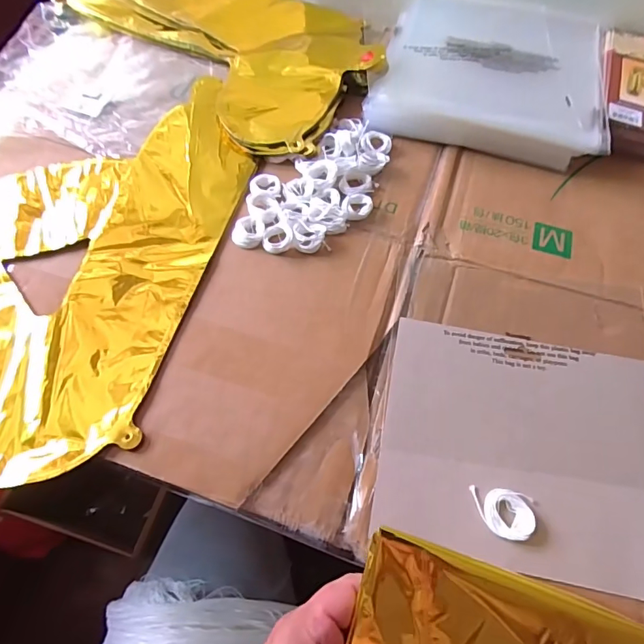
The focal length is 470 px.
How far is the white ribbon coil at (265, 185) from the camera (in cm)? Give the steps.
Edge pixels: (249, 186), (281, 186)
Actual span ≈ 3.0 cm
Span in pixels = 281 − 249 = 32 px
Distance from the camera = focal length × actual span ÷ span in pixels = 470 × 3.0 ÷ 32 = 44.1 cm
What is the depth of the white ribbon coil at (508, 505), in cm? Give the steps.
Edge pixels: (468, 486), (534, 533)
Actual span ≈ 5.3 cm
Span in pixels = √((534 − 468)² + (533 − 486)²) = 81 px
Distance from the camera = focal length × actual span ÷ span in pixels = 470 × 5.3 ÷ 81 = 30.8 cm
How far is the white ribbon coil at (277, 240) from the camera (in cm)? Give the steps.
Edge pixels: (278, 222), (278, 254)
Actual span ≈ 2.7 cm
Span in pixels = 254 − 222 = 32 px
Distance from the camera = focal length × actual span ÷ span in pixels = 470 × 2.7 ÷ 32 = 39.7 cm
